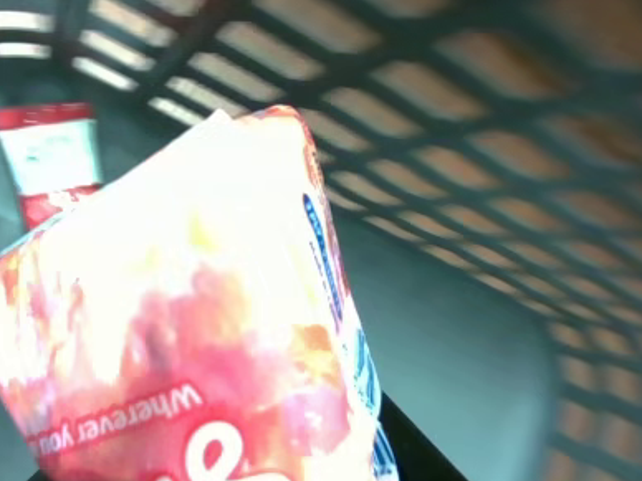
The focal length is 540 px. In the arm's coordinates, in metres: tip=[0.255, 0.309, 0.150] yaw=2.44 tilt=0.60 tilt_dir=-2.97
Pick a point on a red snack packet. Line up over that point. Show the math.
Red snack packet: pixel (47, 133)
Where the gripper would land: (115, 304)
Gap right in the image ≈ -0.028 m
Gap up in the image ≈ 0.068 m
Image right, in the arm's axes = (cos(yaw), sin(yaw)) = (cos(2.44), sin(2.44)) = (-0.764, 0.645)
Image up, in the arm's axes = (-sin(yaw), cos(yaw)) = (-0.645, -0.764)
Move = gap right × image right + gap up × image up = -0.028 × (-0.764, 0.645) + 0.068 × (-0.645, -0.764) = (-0.022, -0.070) m
Goal = tip + move = (0.255, 0.309) + (-0.022, -0.070) = (0.233, 0.239) m
Length of the move = √((-0.022)² + (-0.070)²) = 0.073 m
Already lined up (within 0.02 m)? 0.073 ≥ 0.02, so no
